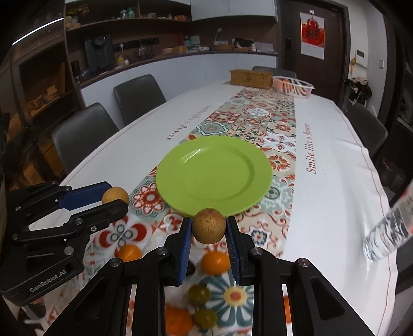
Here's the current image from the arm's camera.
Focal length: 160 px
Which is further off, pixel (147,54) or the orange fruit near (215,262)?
Pixel (147,54)
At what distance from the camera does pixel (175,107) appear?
Around 62.4 cm
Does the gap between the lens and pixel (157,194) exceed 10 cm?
Yes
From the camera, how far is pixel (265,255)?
Around 7.0 cm
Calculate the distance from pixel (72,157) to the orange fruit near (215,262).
Around 87.1 cm
